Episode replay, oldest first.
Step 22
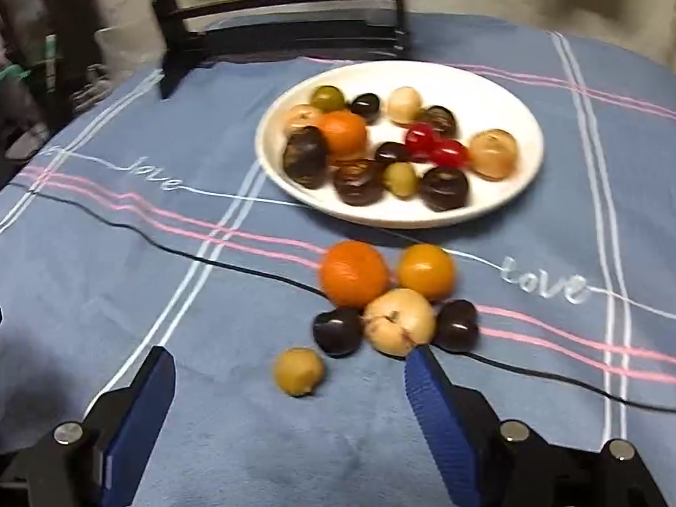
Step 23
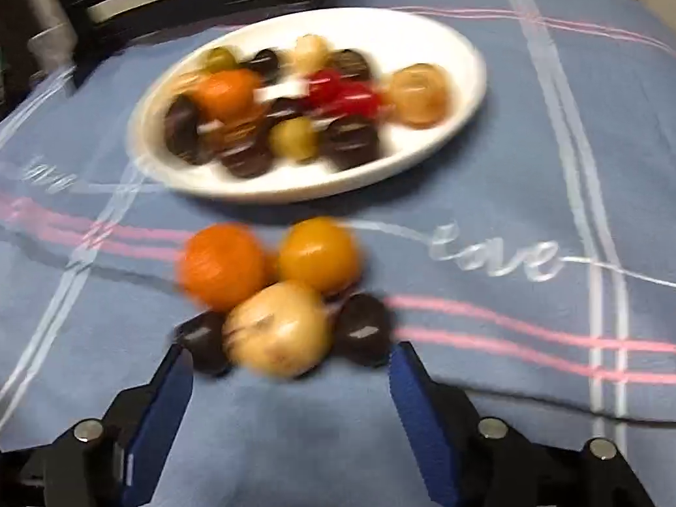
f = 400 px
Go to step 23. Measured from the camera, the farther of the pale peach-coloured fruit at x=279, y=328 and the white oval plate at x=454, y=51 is the white oval plate.
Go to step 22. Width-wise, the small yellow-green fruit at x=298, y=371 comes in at 3 centimetres.
